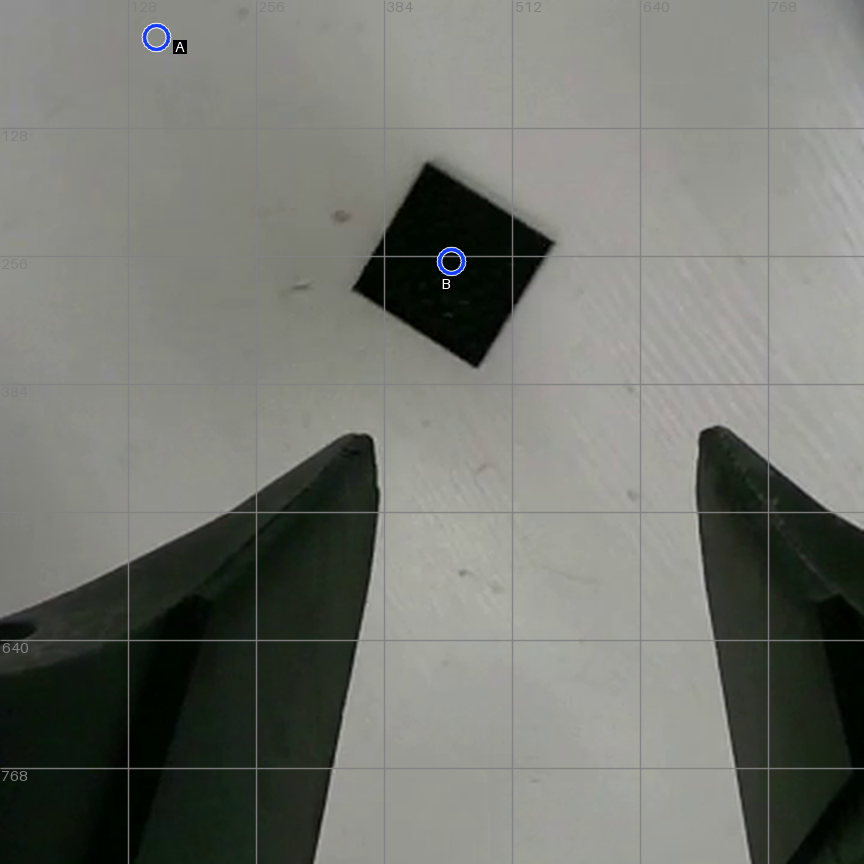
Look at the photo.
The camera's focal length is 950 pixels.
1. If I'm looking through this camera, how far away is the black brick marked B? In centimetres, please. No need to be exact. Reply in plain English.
The depth is 30 centimetres.
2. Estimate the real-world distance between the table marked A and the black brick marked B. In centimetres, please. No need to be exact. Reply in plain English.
I'd say 12 centimetres.
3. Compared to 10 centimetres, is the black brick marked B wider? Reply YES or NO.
NO
